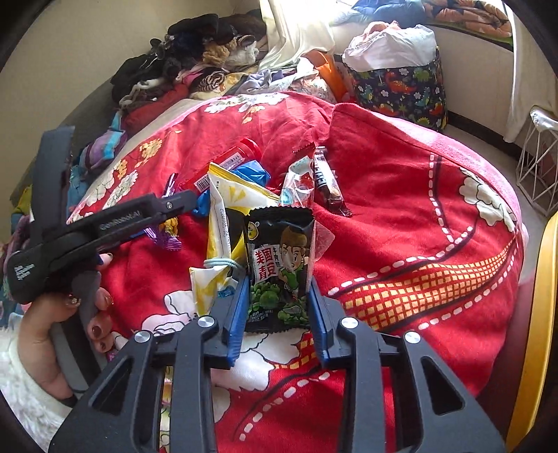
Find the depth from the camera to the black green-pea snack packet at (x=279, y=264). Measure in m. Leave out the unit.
0.112
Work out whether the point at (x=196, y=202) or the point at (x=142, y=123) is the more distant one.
point at (x=142, y=123)
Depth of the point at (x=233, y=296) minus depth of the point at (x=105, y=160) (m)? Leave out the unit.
-0.687
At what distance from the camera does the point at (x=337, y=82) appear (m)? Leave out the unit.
1.182
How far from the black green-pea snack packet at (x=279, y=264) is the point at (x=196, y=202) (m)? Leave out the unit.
0.109
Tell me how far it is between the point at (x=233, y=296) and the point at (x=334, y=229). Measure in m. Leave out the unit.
0.080
